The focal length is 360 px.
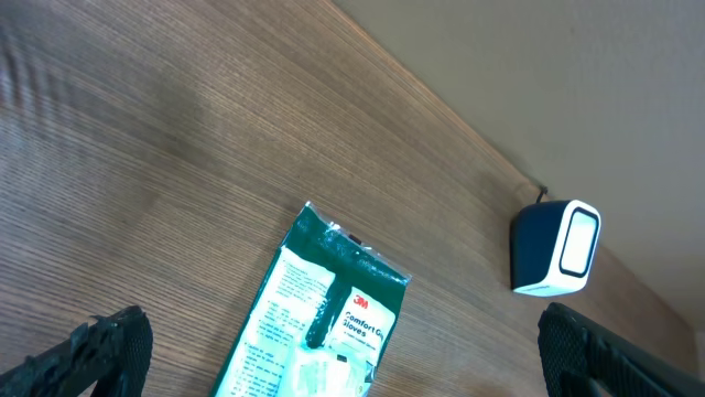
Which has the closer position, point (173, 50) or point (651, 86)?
point (173, 50)

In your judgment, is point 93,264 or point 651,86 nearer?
point 93,264

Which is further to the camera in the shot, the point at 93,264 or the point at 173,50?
the point at 173,50

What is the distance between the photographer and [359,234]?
0.35m

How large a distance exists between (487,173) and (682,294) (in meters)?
0.56

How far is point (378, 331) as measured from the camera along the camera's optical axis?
0.32 meters

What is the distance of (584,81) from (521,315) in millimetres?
397

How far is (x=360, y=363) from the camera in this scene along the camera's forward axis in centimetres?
30.5

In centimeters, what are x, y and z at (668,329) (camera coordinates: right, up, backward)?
(65.3, -26.9, -73.3)

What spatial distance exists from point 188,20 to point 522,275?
1.520 ft

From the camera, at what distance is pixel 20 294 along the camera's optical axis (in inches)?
8.24

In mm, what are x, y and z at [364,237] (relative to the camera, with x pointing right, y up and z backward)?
(11, -38, -356)

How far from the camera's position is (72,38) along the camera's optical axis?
0.827ft

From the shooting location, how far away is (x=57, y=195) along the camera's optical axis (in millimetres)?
228

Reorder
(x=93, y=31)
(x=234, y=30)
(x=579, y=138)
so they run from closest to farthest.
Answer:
(x=93, y=31) < (x=234, y=30) < (x=579, y=138)

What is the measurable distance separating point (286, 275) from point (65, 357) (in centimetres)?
22.8

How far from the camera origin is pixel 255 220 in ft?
0.98

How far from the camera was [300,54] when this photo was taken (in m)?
0.36

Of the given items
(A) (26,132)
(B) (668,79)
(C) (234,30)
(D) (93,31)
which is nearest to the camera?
(A) (26,132)

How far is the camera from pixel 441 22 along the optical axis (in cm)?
37.9

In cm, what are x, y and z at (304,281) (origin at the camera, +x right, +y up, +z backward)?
(-4.0, -6.8, -29.6)

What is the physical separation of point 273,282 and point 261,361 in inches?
2.25

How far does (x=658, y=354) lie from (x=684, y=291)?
135 millimetres
